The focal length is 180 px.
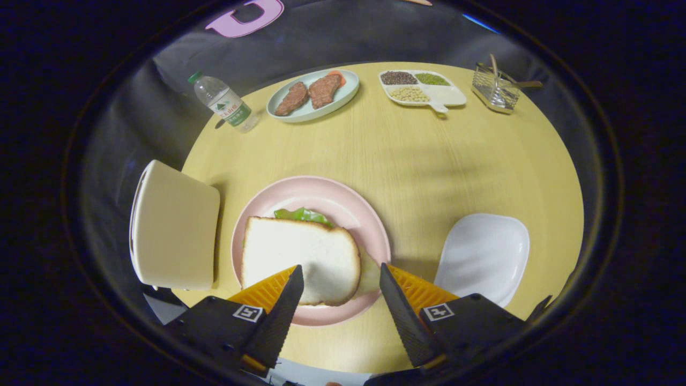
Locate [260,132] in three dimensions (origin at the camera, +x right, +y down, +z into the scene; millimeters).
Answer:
(-192, -172, 327)

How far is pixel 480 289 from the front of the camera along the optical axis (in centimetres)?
13.7

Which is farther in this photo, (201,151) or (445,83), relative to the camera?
(201,151)

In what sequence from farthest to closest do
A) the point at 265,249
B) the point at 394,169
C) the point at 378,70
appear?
the point at 378,70
the point at 394,169
the point at 265,249

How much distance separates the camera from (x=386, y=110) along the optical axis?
0.888 feet

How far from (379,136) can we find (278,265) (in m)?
0.25

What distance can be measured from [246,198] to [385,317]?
0.29m

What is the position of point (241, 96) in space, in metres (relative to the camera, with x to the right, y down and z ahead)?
(-0.470, -0.524, 0.536)

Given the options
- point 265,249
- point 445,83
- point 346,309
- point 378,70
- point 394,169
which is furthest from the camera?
point 378,70

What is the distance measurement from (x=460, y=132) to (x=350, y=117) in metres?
0.19

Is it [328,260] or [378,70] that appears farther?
[378,70]

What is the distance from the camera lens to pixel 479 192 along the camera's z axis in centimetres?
18.6

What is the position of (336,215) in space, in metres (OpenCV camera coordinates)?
(-0.013, 0.021, 0.206)

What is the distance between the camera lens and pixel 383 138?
0.816 ft

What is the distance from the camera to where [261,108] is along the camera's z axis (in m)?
0.38

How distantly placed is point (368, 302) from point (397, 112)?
327mm

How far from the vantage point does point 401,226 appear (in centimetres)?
19.7

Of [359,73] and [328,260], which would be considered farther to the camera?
[359,73]

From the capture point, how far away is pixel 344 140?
262 mm

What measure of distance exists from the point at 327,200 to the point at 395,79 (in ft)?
1.08

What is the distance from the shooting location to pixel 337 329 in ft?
0.53

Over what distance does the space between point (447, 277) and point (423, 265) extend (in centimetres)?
3.5

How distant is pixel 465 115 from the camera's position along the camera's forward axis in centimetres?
23.4
